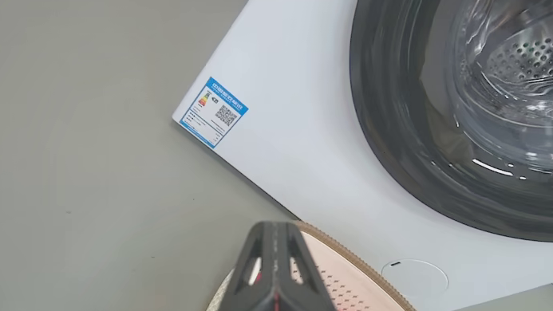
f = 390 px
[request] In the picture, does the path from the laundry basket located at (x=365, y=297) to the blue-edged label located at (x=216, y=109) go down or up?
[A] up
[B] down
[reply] [A] up
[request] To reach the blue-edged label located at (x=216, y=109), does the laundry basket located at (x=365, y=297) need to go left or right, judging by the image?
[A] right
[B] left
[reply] [B] left
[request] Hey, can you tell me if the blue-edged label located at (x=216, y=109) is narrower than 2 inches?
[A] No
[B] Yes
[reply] [A] No
